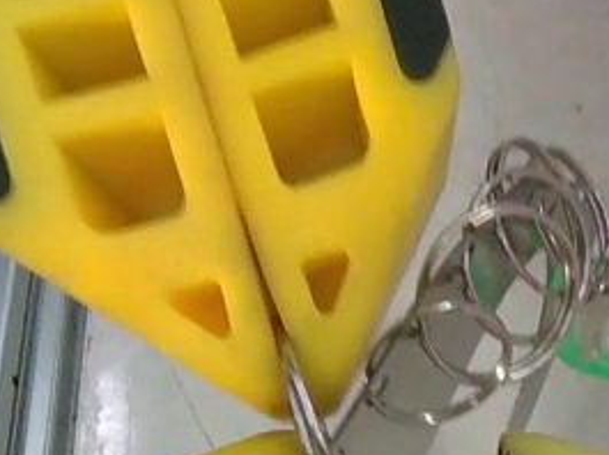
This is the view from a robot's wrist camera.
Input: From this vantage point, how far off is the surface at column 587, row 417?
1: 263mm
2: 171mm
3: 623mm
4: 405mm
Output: 1: 263mm
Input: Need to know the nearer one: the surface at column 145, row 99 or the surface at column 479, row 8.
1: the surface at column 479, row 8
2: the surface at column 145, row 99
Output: 2: the surface at column 145, row 99
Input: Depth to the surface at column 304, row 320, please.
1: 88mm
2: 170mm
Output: 1: 88mm
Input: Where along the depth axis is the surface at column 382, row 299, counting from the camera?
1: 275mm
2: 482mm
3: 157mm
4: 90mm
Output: 4: 90mm
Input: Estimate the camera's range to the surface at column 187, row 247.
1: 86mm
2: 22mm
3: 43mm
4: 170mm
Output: 1: 86mm
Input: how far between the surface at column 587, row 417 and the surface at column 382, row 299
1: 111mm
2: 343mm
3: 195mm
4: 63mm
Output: 3: 195mm
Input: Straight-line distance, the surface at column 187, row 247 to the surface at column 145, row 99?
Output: 14mm
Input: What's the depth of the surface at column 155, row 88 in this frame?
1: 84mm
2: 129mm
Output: 1: 84mm
